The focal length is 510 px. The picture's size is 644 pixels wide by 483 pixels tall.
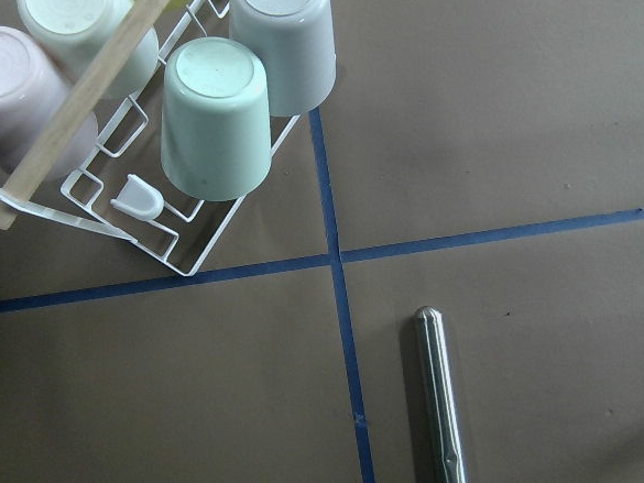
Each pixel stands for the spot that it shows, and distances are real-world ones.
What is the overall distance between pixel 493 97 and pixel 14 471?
1.659 feet

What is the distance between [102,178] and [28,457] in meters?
0.235

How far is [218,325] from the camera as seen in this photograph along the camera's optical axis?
1.388 feet

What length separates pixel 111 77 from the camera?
0.272 metres

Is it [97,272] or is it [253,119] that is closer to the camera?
[253,119]

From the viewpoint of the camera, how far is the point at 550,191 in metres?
0.439

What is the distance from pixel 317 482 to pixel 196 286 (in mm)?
187

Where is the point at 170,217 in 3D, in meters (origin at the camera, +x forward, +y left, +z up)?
(0.429, 0.128, 0.020)

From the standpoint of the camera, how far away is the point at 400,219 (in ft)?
1.425

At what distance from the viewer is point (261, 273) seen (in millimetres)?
429

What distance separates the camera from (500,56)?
1.471 ft

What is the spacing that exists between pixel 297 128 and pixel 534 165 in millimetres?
205

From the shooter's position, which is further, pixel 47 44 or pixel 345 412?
pixel 345 412

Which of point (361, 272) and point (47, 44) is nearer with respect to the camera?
point (47, 44)

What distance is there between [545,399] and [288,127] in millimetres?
311

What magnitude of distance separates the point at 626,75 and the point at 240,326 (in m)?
0.398

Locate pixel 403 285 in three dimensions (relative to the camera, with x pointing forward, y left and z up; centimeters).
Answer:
(42.9, -6.8, -3.7)

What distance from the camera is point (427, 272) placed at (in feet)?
1.413

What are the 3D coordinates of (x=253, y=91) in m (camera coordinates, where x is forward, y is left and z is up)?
(0.285, 0.038, 0.084)

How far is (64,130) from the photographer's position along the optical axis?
26.4 cm

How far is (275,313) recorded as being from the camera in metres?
0.425
